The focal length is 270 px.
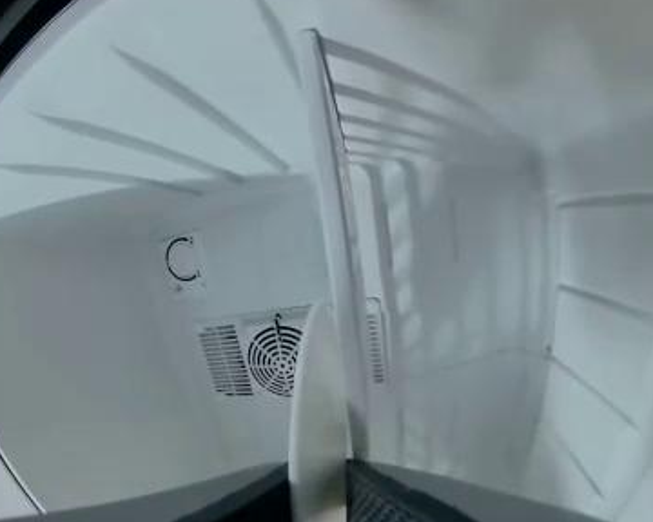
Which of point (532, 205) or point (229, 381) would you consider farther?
point (229, 381)

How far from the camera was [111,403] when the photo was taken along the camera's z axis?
0.591ft

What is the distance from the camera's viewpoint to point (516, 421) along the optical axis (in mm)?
231

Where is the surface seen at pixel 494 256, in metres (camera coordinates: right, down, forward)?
(0.149, -0.010, 0.227)

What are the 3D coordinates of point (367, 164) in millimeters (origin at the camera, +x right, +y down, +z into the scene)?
(34, -82, 233)

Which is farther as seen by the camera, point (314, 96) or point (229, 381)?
point (229, 381)

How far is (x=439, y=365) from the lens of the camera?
0.247m

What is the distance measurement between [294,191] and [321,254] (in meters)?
0.062

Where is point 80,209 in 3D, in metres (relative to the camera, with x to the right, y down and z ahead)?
(-0.167, -0.045, 0.156)

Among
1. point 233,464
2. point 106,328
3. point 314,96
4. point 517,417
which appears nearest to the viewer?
point 314,96

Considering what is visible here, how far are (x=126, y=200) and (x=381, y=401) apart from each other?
0.294 m

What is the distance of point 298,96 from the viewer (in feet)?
0.380

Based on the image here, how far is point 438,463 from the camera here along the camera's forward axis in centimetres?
25.5

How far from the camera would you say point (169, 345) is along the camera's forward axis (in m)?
0.271

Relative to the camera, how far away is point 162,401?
236mm

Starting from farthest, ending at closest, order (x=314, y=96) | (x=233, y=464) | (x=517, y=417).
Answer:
(x=233, y=464), (x=517, y=417), (x=314, y=96)

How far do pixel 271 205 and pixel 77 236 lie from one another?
17.0 cm

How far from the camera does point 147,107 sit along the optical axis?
9.3cm

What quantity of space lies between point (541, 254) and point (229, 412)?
0.367 m

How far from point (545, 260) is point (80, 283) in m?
0.389

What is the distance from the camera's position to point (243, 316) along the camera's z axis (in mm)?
270

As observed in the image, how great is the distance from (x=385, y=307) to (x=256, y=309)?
127 millimetres
